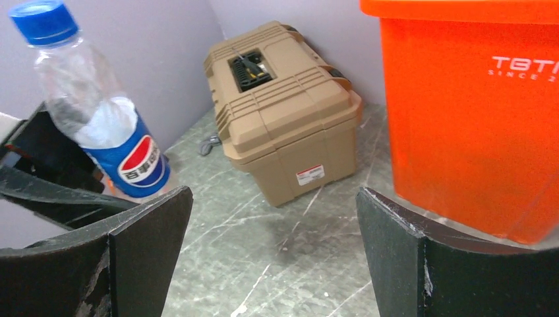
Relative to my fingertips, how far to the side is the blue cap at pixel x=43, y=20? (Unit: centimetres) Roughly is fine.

Left by 14cm.

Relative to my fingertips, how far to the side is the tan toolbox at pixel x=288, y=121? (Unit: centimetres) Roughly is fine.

Right by 1cm.

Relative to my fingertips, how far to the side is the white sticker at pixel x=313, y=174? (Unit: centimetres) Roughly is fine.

Right by 6cm.

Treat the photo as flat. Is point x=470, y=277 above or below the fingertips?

Below.

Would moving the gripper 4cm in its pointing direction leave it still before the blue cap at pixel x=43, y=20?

Yes.

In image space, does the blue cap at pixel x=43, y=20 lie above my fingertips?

Yes.

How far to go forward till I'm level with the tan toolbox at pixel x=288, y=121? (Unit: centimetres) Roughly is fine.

Around 26cm.

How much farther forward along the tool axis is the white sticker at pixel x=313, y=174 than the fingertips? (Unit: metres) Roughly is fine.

Around 0.26m.

